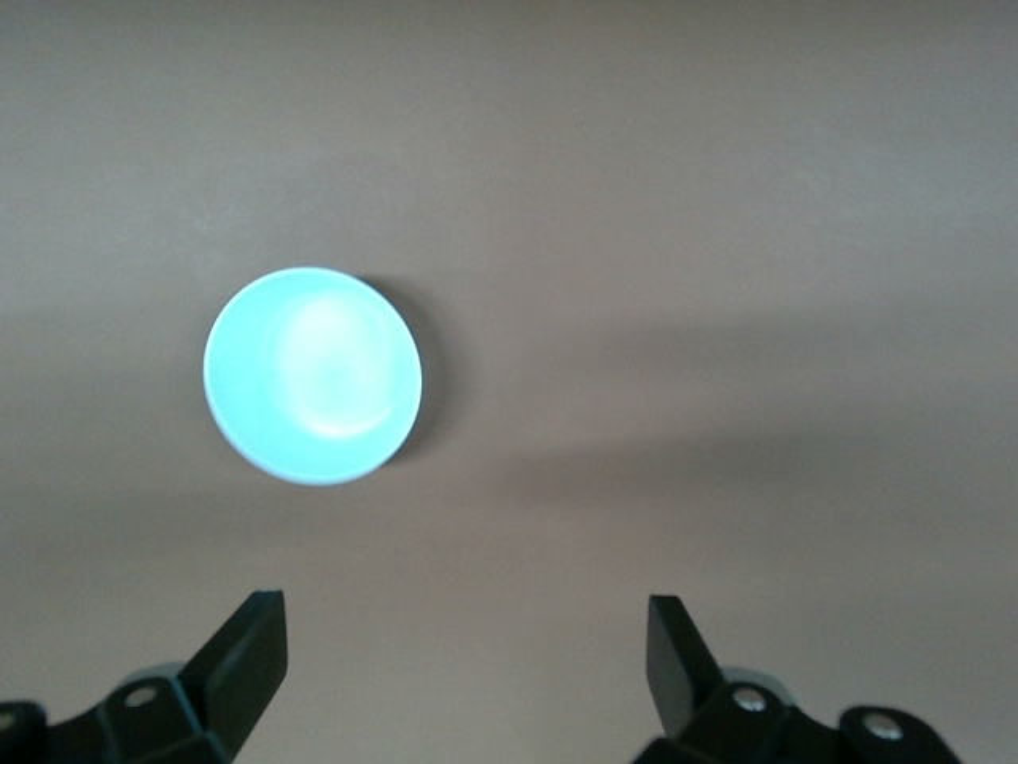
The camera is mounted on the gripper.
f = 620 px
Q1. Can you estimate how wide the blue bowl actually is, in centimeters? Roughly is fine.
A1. About 12 cm.

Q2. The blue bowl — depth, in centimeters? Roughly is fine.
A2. About 38 cm.

